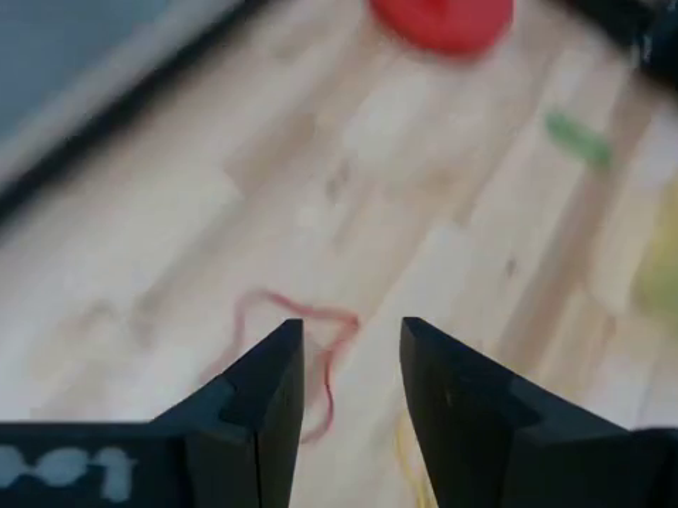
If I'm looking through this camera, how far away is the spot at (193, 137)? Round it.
0.35 metres.
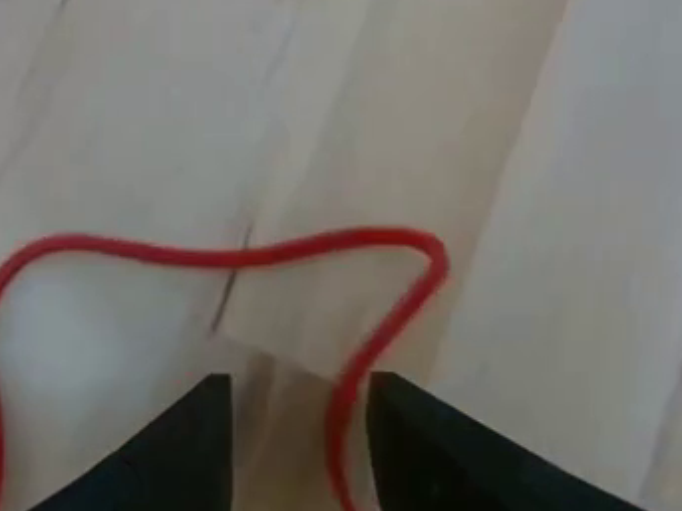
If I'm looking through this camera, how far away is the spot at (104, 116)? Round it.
0.11 metres.
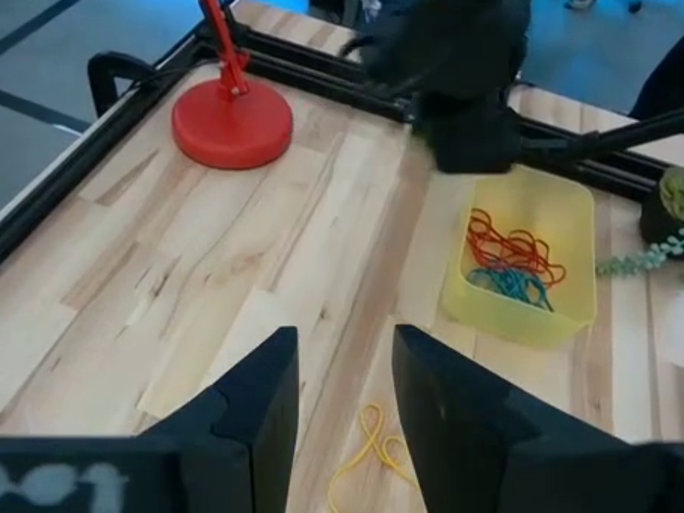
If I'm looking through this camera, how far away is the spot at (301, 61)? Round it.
0.71 metres.
